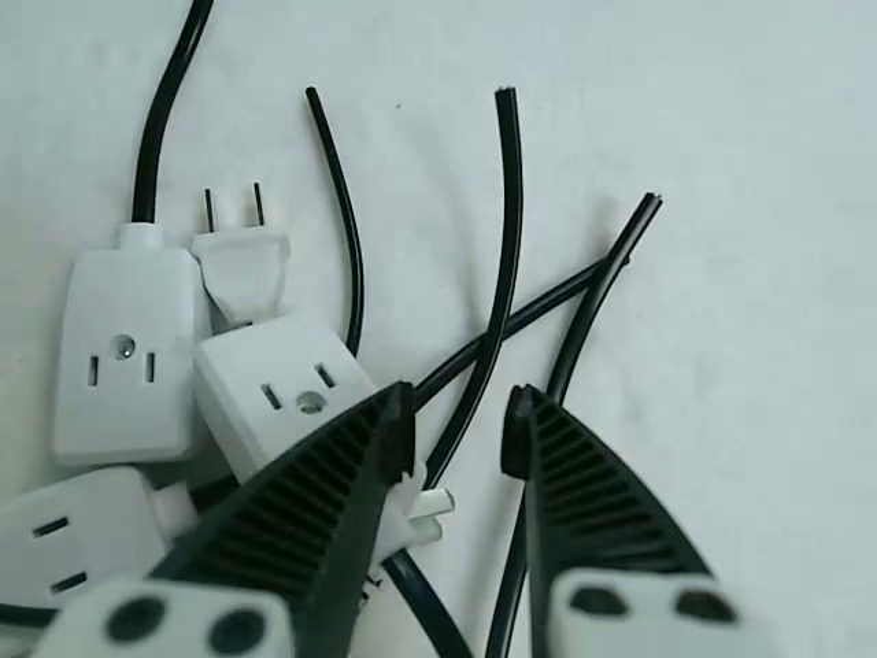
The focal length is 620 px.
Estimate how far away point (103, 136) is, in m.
0.17
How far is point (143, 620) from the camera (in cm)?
7.1
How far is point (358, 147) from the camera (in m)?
0.18
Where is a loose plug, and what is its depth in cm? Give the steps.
Location: (244, 272)
Edges: (202, 268), (286, 236)
Size in the image = √((286 − 202)² + (268 − 236)²) = 90 px
Real size ≈ 2.2 cm
Depth = focal length × real size / size in the image = 620 × 2.2 / 90 = 15.2 cm
